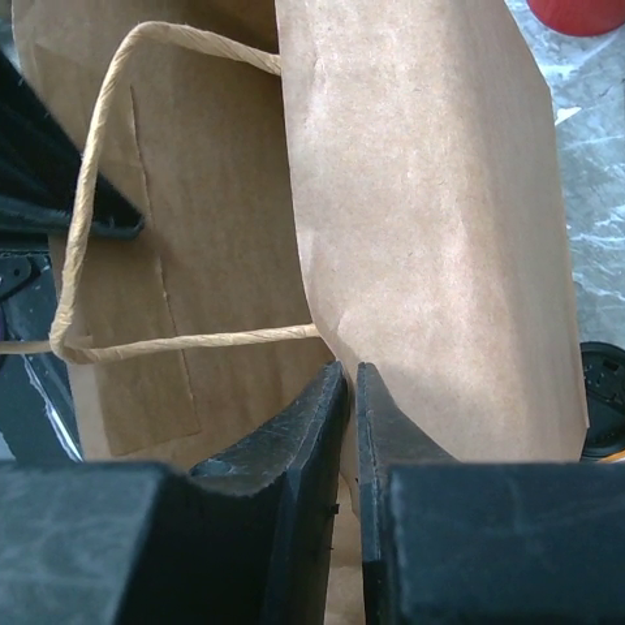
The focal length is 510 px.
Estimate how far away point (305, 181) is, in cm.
15.3
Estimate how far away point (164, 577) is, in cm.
3.9
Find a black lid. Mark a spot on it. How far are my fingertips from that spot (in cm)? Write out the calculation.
Where the fingertips would meet: at (349, 373), depth ≈ 14.9 cm
Black lid: at (623, 391), depth ≈ 38.5 cm
Ahead = object depth - fingertip depth = 38.5 - 14.9 = 23.6 cm
Right of the fingertips ≈ 19.8 cm
Down from the fingertips ≈ 4.3 cm
Straight-line distance = √(ahead² + right² + down²) = √(23.6² + 19.8² + 4.3²) = 31.1 cm
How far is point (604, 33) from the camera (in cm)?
42.9
